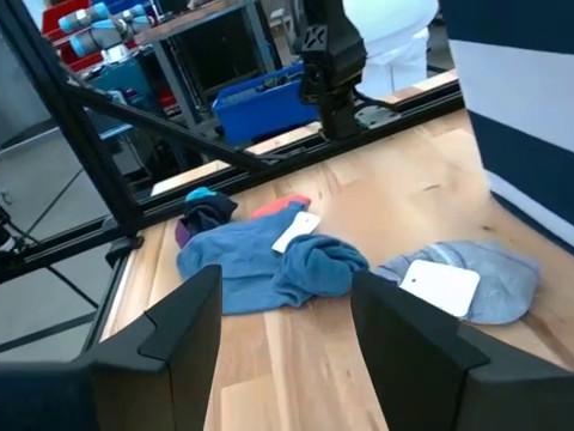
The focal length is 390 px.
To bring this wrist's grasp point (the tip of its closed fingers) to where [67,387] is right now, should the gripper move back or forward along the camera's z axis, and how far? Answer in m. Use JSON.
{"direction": "back", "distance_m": 0.077}

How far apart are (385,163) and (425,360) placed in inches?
18.95

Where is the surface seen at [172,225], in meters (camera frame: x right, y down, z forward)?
(-0.178, 0.016, 0.587)

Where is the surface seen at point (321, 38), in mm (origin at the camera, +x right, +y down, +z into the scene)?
(44, -232, 515)

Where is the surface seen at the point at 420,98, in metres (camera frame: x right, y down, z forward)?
(0.211, -0.187, 0.639)

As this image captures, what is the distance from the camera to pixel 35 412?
0.109ft

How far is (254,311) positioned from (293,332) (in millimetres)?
52

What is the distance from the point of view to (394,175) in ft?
1.634

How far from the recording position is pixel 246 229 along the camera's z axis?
0.432m

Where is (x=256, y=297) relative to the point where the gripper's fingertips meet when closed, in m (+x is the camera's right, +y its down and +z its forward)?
(-0.031, 0.061, 0.266)

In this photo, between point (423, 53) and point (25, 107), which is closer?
point (423, 53)

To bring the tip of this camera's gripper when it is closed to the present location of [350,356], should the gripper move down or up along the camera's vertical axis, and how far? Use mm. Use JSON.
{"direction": "down", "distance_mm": 86}

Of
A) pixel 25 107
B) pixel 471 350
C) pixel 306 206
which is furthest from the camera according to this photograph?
pixel 25 107

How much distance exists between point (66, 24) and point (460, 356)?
265.5 centimetres

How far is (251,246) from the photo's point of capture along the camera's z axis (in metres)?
0.411

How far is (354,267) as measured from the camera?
0.334 m

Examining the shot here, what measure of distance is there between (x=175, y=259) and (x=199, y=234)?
6.5 centimetres

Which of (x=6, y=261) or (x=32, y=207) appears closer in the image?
(x=6, y=261)

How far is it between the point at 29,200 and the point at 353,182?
417.0 cm

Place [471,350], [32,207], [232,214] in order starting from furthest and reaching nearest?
[32,207] > [232,214] > [471,350]

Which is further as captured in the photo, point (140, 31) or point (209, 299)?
point (140, 31)

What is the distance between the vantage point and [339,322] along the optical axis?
1.066 feet

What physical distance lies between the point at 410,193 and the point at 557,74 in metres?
0.218

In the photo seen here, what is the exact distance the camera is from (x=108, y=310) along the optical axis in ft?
1.462

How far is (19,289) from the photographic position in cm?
222.2

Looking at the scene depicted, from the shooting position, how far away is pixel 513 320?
10.98 inches

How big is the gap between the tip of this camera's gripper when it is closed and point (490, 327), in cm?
22.8
